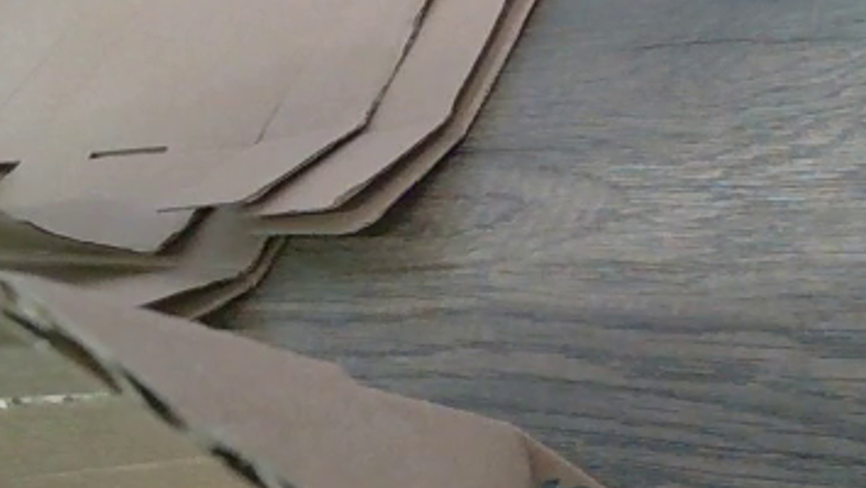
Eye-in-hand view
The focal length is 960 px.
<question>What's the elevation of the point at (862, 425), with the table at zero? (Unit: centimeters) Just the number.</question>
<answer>0.0</answer>
